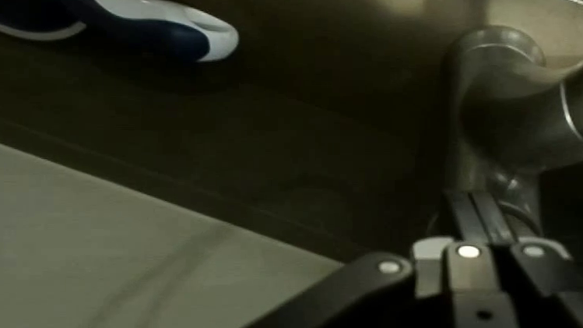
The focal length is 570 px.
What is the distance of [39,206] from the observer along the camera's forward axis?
0.333 meters

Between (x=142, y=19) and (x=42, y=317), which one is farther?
(x=142, y=19)

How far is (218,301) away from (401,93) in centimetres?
17.3

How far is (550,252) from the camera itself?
0.395 feet

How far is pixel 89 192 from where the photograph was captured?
0.344 m

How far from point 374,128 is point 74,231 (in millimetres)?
196

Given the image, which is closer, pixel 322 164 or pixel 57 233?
pixel 57 233

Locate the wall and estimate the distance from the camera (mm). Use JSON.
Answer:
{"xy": [23, 299], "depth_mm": 300}

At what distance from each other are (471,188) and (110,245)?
19.8 centimetres

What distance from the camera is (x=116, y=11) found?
1.046 feet

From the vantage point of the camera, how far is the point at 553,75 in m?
0.189

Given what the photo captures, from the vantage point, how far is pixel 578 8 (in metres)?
0.301

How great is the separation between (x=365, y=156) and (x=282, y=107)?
0.065m

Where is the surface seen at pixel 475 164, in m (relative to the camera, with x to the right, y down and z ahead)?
(0.082, 0.000, 0.245)

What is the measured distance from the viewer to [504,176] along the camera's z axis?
0.233 metres

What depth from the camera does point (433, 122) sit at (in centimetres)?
37.9

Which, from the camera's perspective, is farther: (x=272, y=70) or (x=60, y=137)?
(x=272, y=70)

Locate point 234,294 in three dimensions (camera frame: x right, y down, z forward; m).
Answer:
(-0.030, 0.072, 0.319)

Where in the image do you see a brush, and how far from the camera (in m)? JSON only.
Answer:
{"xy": [131, 19], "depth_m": 0.320}
